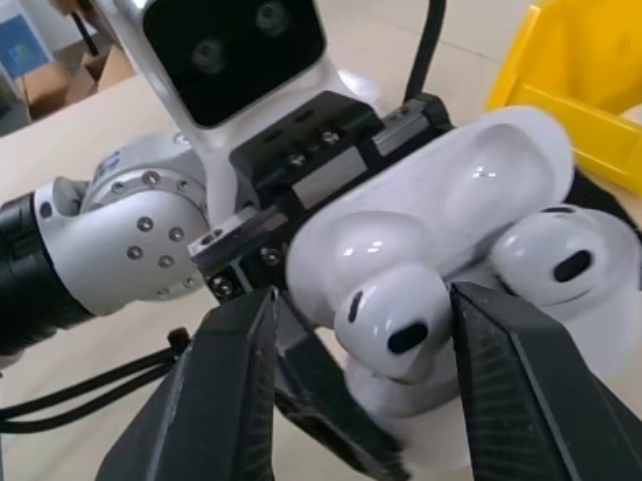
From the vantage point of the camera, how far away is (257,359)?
7.5 centimetres

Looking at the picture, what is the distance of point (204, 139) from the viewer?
175 millimetres

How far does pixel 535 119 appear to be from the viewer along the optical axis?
126 mm

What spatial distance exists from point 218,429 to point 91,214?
0.205 m

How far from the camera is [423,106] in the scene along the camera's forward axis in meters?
0.169

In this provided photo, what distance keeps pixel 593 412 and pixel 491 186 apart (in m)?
0.066

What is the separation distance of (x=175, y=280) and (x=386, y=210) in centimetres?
15.6

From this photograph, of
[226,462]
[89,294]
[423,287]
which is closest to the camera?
[226,462]

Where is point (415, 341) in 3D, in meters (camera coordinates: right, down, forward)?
(0.016, 0.017, 0.110)

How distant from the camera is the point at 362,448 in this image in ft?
0.418

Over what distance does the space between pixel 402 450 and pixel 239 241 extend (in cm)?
6.1

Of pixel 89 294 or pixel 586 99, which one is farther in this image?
pixel 586 99

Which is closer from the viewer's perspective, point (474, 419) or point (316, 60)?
point (474, 419)

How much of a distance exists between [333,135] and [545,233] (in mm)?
68

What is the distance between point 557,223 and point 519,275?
0.040ft

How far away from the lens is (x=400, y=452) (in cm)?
13.1

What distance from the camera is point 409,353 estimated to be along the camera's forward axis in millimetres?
111

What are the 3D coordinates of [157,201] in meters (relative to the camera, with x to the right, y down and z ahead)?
(-0.062, -0.015, 0.246)

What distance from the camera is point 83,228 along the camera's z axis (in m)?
0.249

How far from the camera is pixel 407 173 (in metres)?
0.130

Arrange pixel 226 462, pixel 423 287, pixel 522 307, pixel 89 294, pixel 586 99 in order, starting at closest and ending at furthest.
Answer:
pixel 226 462, pixel 522 307, pixel 423 287, pixel 89 294, pixel 586 99

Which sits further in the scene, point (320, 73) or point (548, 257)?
point (320, 73)

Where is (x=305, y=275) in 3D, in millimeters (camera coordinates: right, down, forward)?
(-3, 7, 131)
